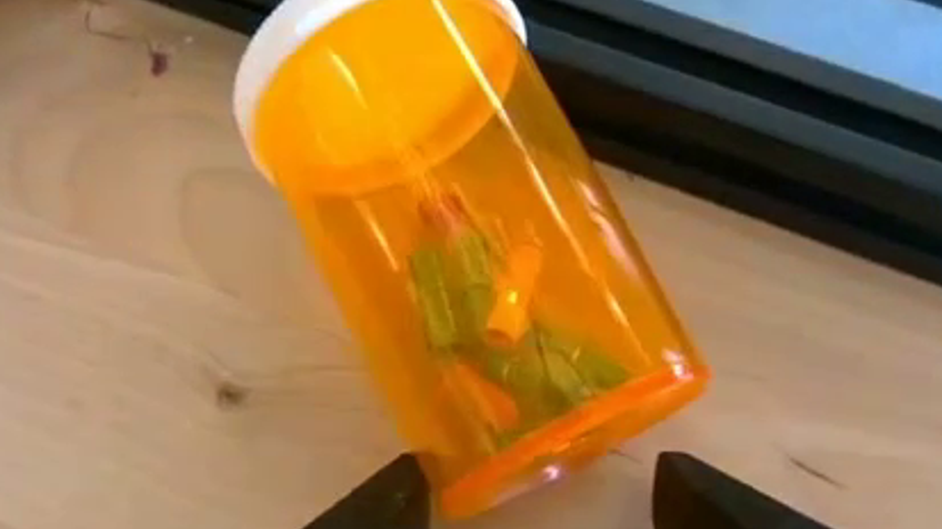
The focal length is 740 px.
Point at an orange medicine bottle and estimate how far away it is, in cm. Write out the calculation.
Location: (418, 151)
Endpoints: (329, 282), (581, 150)
Apparent span = √((581 − 329)² + (282 − 150)²) = 284 px
Physical span ≈ 4.1 cm
Depth = focal length × physical span / apparent span = 740 × 4.1 / 284 = 10.7 cm
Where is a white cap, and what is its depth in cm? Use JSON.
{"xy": [331, 3], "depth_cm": 9.6}
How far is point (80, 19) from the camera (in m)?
0.145
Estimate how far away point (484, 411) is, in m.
0.099
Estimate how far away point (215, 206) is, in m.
0.134
